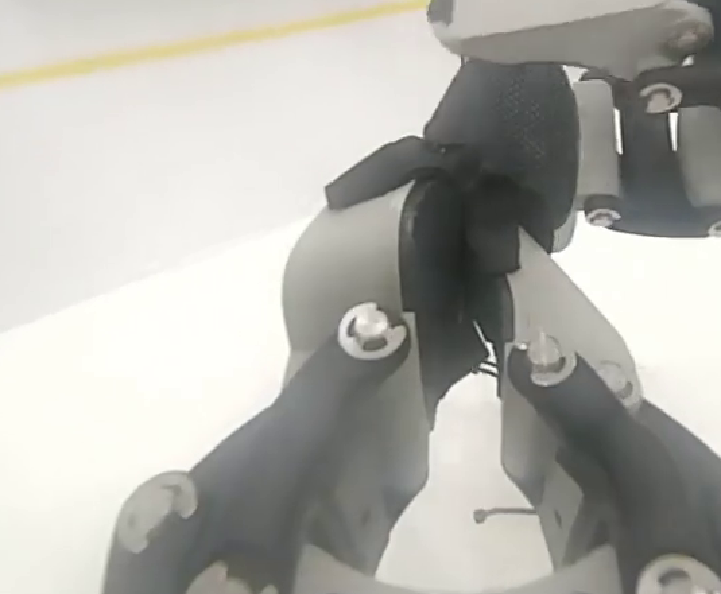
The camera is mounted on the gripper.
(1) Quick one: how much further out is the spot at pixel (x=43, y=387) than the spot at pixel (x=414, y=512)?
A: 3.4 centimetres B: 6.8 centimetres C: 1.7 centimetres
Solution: B
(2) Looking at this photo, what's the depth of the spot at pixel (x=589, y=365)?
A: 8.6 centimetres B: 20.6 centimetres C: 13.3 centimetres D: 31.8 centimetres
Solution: A
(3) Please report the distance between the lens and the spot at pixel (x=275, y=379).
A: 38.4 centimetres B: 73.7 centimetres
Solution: A
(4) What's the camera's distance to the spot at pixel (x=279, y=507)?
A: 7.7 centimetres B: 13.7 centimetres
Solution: A
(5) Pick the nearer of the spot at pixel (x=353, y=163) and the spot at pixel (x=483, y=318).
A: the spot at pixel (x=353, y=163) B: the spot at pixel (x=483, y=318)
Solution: B
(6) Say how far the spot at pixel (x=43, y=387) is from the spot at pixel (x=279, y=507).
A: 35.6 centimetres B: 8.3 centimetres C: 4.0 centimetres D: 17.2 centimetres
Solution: A
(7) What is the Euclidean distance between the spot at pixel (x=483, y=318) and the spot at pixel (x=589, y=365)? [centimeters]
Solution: 3.2 centimetres
